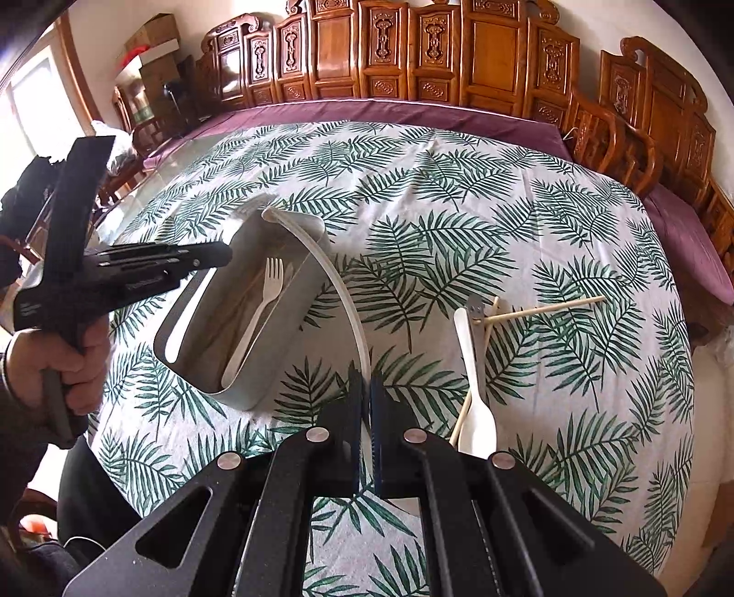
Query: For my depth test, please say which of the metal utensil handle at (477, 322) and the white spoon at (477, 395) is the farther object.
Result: metal utensil handle
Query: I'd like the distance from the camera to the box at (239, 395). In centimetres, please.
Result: 21.1
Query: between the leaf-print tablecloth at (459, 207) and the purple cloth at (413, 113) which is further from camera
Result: purple cloth
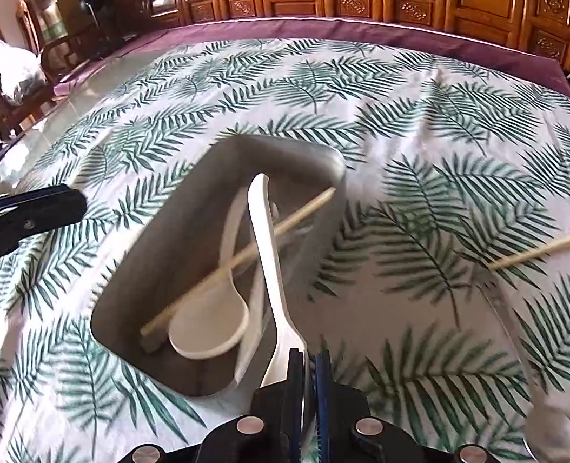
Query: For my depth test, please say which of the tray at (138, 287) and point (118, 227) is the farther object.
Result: point (118, 227)
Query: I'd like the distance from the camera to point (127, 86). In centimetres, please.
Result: 60.3
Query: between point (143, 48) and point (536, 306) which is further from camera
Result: point (143, 48)
